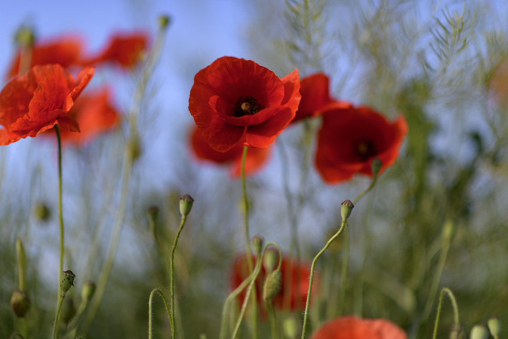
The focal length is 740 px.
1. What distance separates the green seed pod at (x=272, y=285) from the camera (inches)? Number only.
16.4
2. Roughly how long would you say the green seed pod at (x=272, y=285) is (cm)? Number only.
1.9
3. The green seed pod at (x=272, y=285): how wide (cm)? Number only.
0.9
